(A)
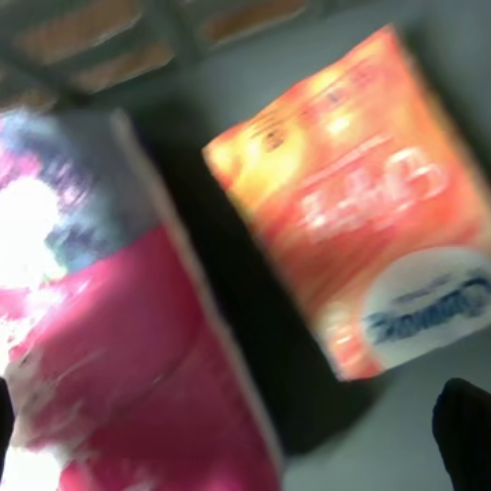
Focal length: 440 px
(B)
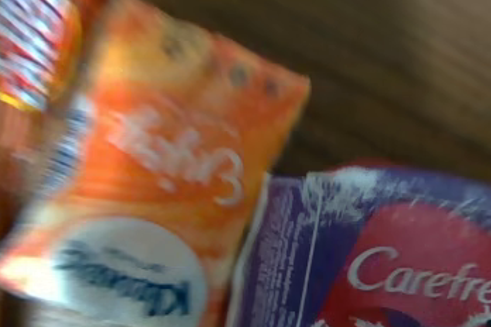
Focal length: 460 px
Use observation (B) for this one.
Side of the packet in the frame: left.
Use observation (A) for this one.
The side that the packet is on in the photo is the right.
